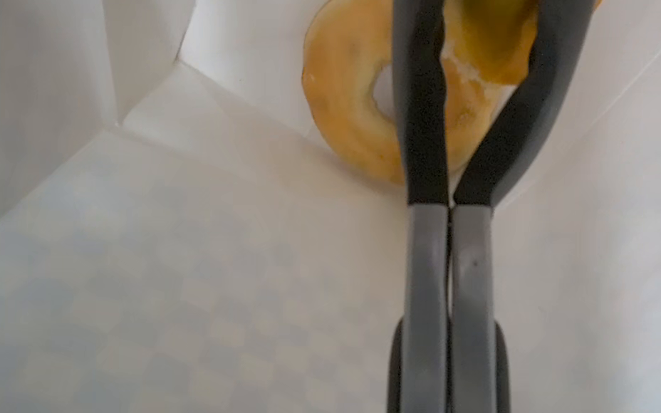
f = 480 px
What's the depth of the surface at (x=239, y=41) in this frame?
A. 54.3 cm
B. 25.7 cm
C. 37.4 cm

B

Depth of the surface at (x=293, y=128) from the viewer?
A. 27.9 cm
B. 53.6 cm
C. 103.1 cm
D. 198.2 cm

A

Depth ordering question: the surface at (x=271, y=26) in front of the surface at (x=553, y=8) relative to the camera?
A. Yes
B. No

B

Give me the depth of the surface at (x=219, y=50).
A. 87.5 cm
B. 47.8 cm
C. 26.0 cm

C

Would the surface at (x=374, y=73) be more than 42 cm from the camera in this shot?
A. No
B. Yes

A

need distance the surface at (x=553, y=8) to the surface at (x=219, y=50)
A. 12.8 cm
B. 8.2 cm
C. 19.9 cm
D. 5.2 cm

C

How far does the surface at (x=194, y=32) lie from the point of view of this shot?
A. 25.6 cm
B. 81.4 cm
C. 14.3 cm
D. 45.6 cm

A

